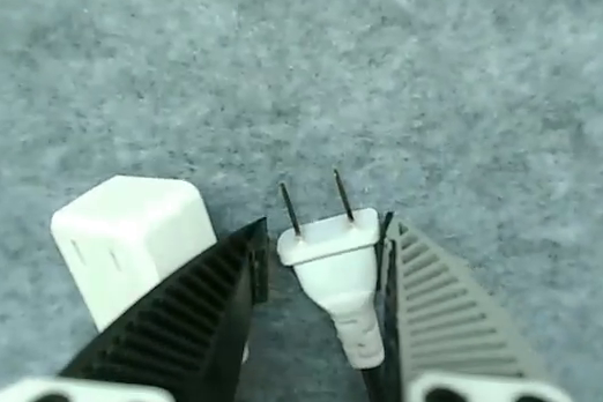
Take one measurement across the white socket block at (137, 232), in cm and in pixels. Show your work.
True size ≈ 3.3 cm
Opposite edges: (72, 275), (199, 193)
Apparent size = √((199 - 72)² + (275 - 193)²) = 151 px
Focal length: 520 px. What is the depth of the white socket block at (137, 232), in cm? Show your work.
Depth = focal length × true size / apparent size = 520 × 3.3 / 151 = 11.4 cm
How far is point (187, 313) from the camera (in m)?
0.095
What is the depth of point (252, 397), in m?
0.146
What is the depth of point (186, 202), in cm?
11.2
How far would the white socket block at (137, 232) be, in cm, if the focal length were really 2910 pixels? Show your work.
Depth = focal length × true size / apparent size = 2910 × 3.3 / 151 = 63.6 cm
